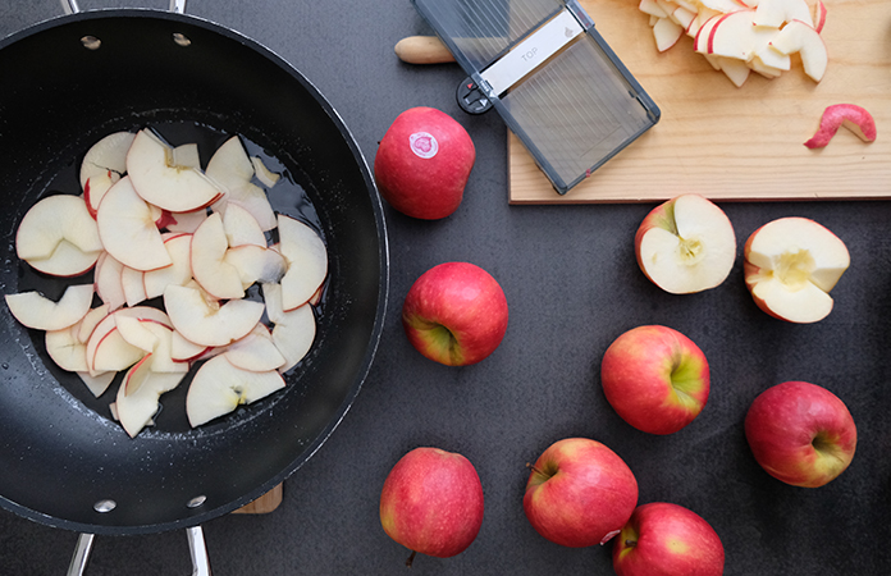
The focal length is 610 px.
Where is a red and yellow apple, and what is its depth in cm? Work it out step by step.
Location: (432, 503)
Edge pixels: (426, 447), (438, 557)
Size in pixels = sqrt((438 - 426)^2 + (557 - 447)^2) = 111 px
Actual size ≈ 7.2 cm
Distance from the camera = focal length * actual size / size in pixels = 610 * 7.2 / 111 = 39.6 cm
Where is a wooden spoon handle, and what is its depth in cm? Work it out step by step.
Location: (423, 50)
Edge pixels: (396, 48), (453, 56)
Size in pixels = sqrt((453 - 396)^2 + (56 - 48)^2) = 58 px
Actual size ≈ 4.2 cm
Distance from the camera = focal length * actual size / size in pixels = 610 * 4.2 / 58 = 44.2 cm
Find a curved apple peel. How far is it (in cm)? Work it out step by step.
Location: (846, 120)
Edge pixels: (804, 144), (872, 117)
Size in pixels = sqrt((872 - 804)^2 + (144 - 117)^2) = 73 px
Actual size ≈ 5.0 cm
Distance from the camera = focal length * actual size / size in pixels = 610 * 5.0 / 73 = 41.8 cm
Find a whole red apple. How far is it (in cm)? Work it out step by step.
Location: (579, 493)
Edge pixels: (525, 510), (633, 475)
Size in pixels = sqrt((633 - 525)^2 + (510 - 475)^2) = 114 px
Actual size ≈ 7.3 cm
Distance from the camera = focal length * actual size / size in pixels = 610 * 7.3 / 114 = 39.1 cm
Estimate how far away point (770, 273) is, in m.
0.429
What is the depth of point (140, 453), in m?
0.424
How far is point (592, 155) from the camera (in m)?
0.429
